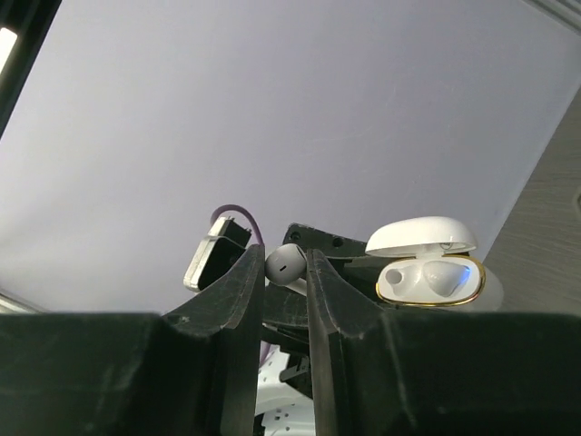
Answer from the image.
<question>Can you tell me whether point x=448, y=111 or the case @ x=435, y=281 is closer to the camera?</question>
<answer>case @ x=435, y=281</answer>
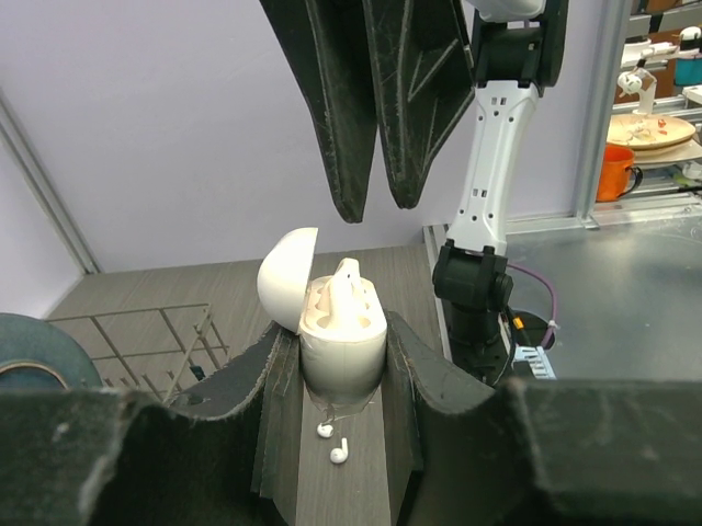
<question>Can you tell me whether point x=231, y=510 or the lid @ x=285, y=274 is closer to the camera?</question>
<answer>point x=231, y=510</answer>
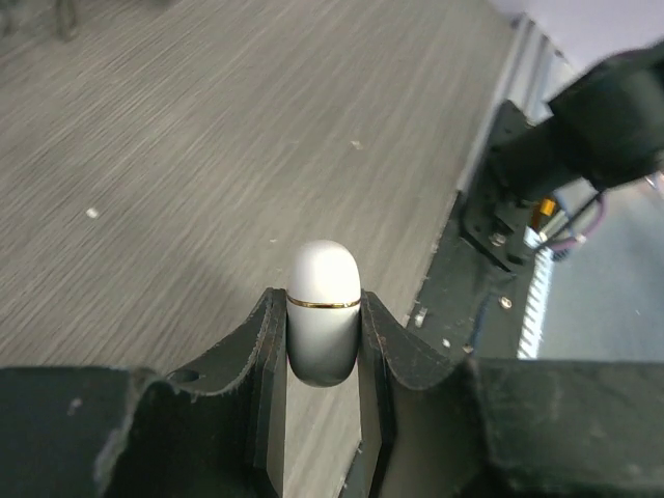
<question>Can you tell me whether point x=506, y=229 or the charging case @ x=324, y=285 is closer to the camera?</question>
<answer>charging case @ x=324, y=285</answer>
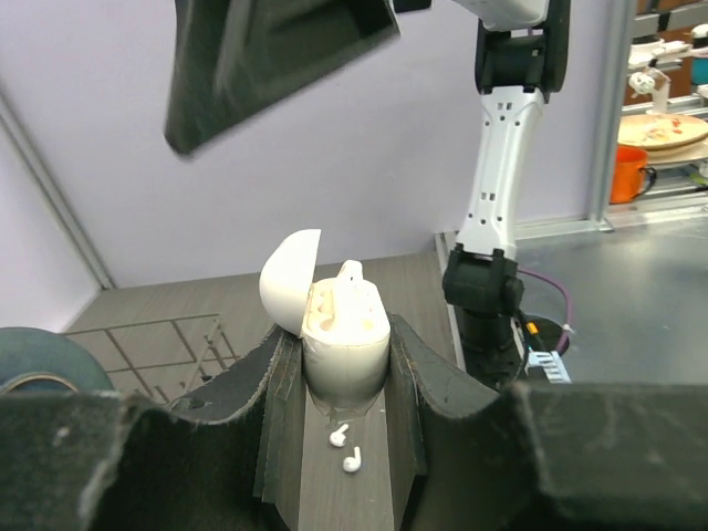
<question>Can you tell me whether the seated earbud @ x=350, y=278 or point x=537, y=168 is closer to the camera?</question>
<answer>seated earbud @ x=350, y=278</answer>
